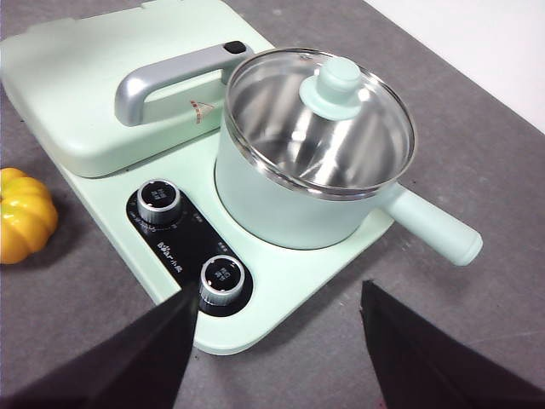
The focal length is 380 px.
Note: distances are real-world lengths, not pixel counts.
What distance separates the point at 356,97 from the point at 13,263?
31.2cm

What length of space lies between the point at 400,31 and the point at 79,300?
0.676 metres

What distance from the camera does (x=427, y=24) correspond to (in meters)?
0.680

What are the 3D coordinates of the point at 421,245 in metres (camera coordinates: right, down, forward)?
(0.162, 0.049, 0.441)

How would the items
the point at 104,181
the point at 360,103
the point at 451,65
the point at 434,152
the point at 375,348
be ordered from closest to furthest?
1. the point at 375,348
2. the point at 360,103
3. the point at 104,181
4. the point at 434,152
5. the point at 451,65

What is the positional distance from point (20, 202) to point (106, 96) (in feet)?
0.364

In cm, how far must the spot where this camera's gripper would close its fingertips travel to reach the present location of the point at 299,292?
19.5

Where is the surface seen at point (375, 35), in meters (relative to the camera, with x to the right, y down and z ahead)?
(0.169, -0.297, 0.681)

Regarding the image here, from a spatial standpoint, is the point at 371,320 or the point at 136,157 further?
the point at 136,157

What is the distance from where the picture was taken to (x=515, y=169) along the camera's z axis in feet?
1.837

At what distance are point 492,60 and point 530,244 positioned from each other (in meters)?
0.323

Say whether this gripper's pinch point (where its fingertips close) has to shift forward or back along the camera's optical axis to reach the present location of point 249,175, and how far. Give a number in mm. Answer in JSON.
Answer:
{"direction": "forward", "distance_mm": 159}

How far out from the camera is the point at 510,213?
1.657ft

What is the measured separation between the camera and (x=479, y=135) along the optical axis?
58.4 cm

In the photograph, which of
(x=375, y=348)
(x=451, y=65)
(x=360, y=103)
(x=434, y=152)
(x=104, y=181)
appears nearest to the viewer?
(x=375, y=348)

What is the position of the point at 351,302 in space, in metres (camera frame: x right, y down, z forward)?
(0.071, 0.099, 0.380)

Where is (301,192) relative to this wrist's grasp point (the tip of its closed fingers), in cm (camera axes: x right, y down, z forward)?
(1.5, -3.7, 14.3)

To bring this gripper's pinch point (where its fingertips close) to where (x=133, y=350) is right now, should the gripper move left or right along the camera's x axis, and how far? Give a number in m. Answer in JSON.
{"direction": "left", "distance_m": 0.032}

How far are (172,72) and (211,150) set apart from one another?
0.272 feet

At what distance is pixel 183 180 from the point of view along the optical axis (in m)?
0.348

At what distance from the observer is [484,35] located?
2.039 feet

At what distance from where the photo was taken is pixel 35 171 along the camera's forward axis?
1.237ft

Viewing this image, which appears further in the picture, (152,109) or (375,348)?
(152,109)

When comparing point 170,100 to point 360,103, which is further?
point 170,100

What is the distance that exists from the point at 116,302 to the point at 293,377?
16.3 centimetres

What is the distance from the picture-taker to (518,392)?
6.6cm

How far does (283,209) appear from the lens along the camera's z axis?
28.9cm
